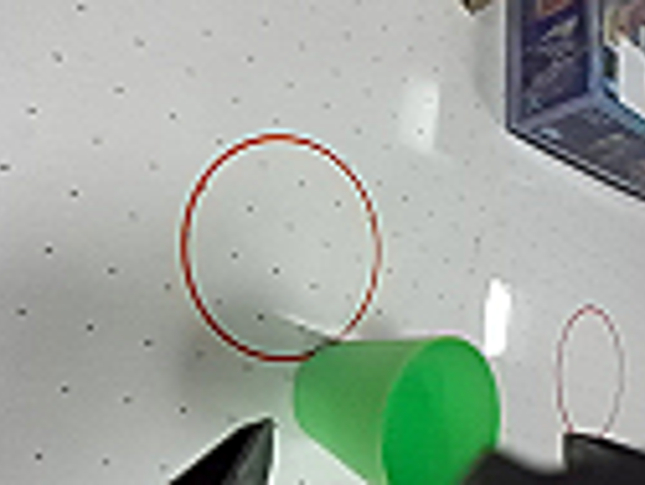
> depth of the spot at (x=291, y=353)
0.255m
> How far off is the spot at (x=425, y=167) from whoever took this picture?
0.324m
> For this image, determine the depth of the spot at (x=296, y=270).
0.261m
